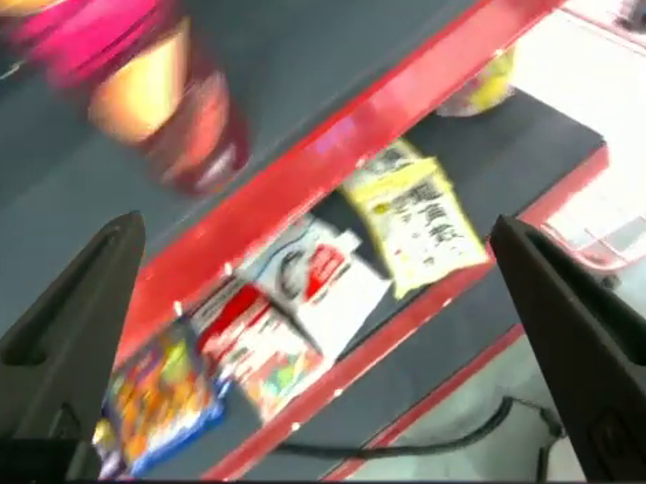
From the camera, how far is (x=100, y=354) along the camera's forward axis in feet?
0.29

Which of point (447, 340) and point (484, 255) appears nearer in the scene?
point (484, 255)

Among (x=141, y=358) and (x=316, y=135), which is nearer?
(x=316, y=135)

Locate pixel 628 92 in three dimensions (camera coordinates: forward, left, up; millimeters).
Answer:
(1239, -799, 392)

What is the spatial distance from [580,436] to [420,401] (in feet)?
3.05

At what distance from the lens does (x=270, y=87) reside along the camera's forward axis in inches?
12.18

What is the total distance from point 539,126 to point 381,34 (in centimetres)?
50.8

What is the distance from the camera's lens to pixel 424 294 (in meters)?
0.64

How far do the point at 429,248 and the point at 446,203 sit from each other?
7.6 centimetres

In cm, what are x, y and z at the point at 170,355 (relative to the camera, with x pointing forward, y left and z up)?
(66.3, 23.2, -17.5)

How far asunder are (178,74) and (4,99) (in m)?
0.33

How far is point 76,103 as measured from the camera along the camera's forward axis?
380 mm

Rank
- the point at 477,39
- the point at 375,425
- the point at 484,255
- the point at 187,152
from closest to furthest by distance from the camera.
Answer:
the point at 187,152
the point at 477,39
the point at 484,255
the point at 375,425

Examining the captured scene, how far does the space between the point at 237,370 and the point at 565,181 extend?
1.788ft

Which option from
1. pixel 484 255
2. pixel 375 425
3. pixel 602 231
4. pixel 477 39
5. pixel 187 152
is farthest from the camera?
pixel 602 231

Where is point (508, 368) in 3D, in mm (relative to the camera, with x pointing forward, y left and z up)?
(1032, -414, -285)

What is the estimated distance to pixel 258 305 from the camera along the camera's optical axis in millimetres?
646

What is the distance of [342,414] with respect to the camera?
0.98 metres

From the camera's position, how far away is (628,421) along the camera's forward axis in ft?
0.27

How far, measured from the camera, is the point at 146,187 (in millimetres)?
304

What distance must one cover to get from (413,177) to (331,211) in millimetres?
139

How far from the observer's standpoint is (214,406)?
0.62m

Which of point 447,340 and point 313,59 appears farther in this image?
point 447,340
